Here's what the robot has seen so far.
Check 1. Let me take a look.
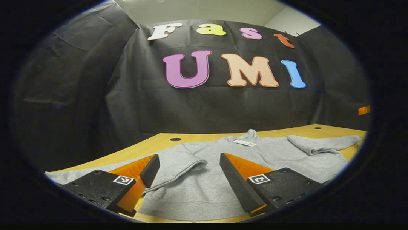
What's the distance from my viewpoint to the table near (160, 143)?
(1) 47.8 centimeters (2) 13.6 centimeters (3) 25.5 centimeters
1
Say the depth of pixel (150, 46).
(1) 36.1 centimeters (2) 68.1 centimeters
2
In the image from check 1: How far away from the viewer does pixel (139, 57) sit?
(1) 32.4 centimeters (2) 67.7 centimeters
2
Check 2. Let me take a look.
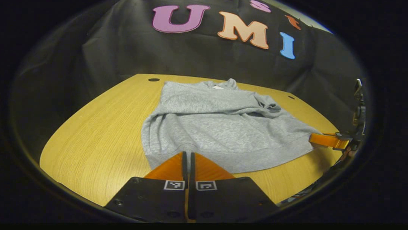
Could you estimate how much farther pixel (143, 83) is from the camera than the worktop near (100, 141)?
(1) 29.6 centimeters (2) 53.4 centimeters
1
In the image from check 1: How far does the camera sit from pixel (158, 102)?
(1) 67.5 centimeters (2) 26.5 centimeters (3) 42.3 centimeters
1
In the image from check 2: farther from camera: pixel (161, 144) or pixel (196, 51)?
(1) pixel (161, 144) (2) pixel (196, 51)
2
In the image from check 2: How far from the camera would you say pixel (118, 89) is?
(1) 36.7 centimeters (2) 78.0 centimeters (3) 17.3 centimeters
1
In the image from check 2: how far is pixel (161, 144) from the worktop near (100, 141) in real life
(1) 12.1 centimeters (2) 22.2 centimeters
1
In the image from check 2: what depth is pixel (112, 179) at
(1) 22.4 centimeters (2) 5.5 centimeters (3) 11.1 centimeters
3
